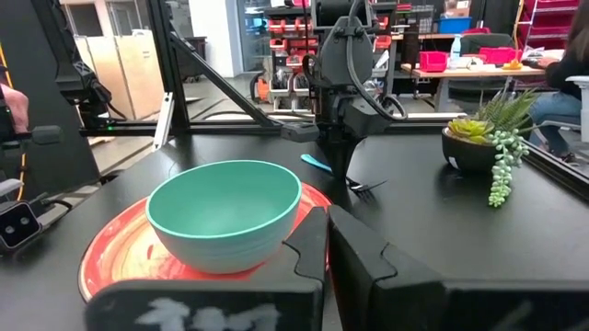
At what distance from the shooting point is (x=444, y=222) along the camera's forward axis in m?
0.36

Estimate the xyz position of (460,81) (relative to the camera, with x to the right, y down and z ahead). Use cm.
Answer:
(135.0, -70.1, 242.2)

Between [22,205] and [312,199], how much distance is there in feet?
1.15

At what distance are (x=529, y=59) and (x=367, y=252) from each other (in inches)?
104.29

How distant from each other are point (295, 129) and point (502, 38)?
2.71 meters

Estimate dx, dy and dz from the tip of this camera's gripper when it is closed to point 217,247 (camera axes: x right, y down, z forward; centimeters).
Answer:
(-6.9, 4.2, 11.4)

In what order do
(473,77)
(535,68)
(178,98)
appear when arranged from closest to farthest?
(178,98), (535,68), (473,77)

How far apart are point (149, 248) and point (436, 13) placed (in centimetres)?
417.2

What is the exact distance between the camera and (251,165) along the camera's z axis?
1.130 feet

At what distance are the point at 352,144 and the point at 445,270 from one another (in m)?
0.21

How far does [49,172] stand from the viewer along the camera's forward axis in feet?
6.91

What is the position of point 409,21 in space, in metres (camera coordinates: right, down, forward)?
(0.851, -1.084, 2.204)

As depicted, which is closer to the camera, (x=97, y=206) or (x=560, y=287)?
(x=560, y=287)

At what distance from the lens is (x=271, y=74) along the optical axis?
89.60 inches

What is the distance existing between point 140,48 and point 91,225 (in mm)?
3656

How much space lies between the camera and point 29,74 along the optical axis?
6.366 feet

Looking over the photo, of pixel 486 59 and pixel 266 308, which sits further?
pixel 486 59

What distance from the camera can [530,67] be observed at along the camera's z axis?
197.7cm

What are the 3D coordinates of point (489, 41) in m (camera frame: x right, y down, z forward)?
(1.508, -0.976, 2.299)

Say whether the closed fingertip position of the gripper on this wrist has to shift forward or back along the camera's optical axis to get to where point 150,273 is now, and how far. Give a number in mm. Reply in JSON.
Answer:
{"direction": "forward", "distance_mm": 175}

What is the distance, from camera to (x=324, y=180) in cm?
47.3

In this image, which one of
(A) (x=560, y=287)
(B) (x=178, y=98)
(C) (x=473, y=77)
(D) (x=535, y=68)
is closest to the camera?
(A) (x=560, y=287)

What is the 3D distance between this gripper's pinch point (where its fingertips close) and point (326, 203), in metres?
0.25

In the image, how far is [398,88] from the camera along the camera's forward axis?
12.039ft

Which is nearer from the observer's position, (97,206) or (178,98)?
(97,206)

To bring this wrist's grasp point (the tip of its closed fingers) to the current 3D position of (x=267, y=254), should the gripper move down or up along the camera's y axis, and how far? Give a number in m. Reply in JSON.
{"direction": "down", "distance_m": 0.055}

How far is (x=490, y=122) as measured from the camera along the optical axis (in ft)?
1.48
